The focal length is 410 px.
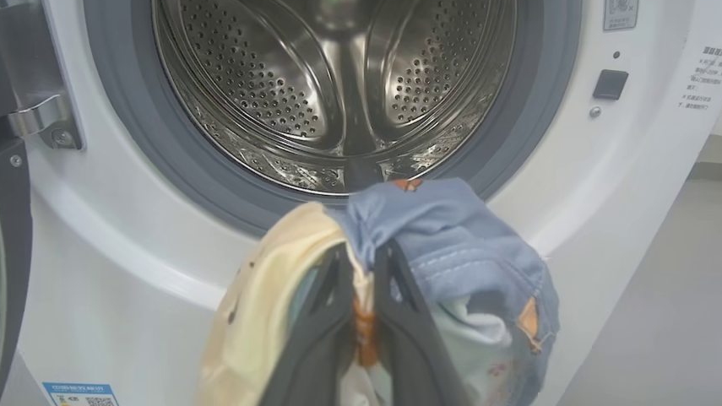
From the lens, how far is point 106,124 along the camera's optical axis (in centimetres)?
29.5

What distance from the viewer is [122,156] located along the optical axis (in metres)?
0.309

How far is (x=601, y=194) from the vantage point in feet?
1.128

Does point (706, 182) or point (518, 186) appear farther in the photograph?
point (706, 182)

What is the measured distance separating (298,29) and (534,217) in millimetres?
415

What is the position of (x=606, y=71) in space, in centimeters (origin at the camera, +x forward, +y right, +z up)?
(30.3, 18.5, 9.9)

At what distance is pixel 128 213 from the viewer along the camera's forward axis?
1.092 feet

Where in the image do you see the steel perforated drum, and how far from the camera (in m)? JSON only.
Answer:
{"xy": [333, 48], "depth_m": 0.602}

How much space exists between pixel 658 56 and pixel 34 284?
515 mm

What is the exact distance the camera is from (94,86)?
0.280m

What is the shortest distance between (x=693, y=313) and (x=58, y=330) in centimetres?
99.3

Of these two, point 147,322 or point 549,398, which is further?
point 549,398

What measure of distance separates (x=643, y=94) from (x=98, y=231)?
0.435m

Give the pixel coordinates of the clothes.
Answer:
(459,251)

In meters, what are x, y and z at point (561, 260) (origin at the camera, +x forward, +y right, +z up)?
(0.375, 0.184, -0.054)

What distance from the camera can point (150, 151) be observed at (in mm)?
309

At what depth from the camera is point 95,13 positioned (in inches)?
10.11

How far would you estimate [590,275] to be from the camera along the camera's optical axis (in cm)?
39.1

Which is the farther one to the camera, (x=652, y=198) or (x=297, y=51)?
(x=297, y=51)
